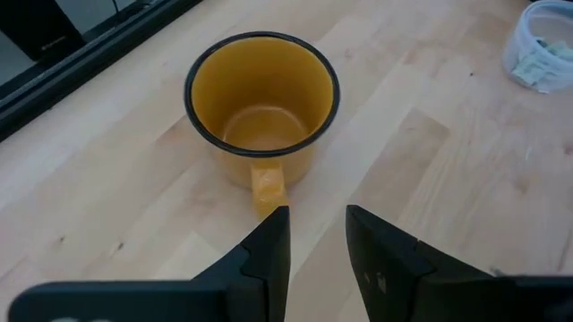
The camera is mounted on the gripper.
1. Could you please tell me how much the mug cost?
Sorry, the photo can't show its price.
2. How distant is the amber mug seen at 262,105 from the surface at 146,207? Measure in cm. No need to be exact. Leave out the unit.
15
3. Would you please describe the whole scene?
A yellow mug with a dark rim stands on a light wooden surface, its handle facing the black gripper fingers at the bottom of the view. At the upper right is part of a translucent container with some pale greenish material inside. A black-edged object crosses the upper left corner.
4. I need the actual distance from the surface at 67,252 to the surface at 42,172, not the on-screen one. Measure in cm. No need to be exact. Leave out the unit.
9
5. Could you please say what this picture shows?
The picture shows a yellow mug with a dark rim on a light wooden surface, with black gripper fingers in the foreground.
6. For this image, determine the depth of the amber mug seen at 262,105. Measure in cm. No need to be exact. Leave out the unit.
30
